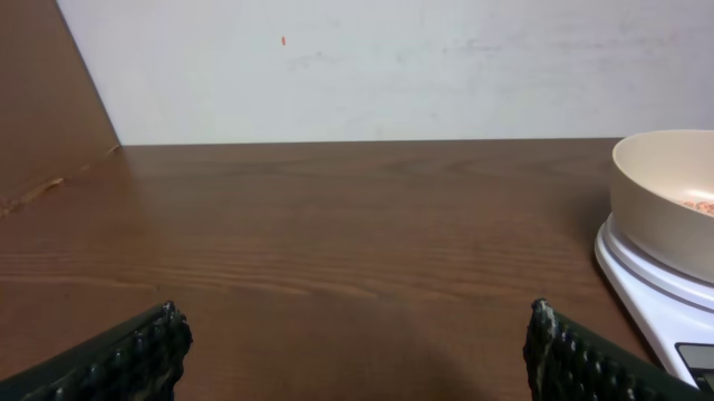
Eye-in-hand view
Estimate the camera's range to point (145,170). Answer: 56.8 centimeters.
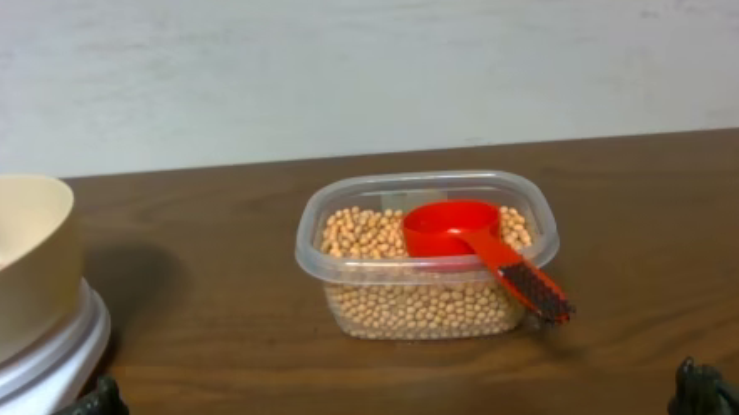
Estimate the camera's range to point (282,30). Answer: 56.3 centimeters.
